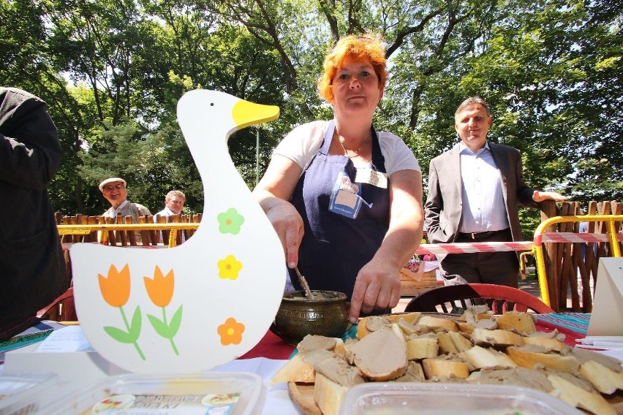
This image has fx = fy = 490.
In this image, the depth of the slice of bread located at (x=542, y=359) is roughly 711 mm.
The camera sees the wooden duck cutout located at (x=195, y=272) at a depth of 748 mm.
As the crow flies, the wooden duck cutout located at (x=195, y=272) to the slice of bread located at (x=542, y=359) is 527 mm.
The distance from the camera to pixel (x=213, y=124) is 774 mm.
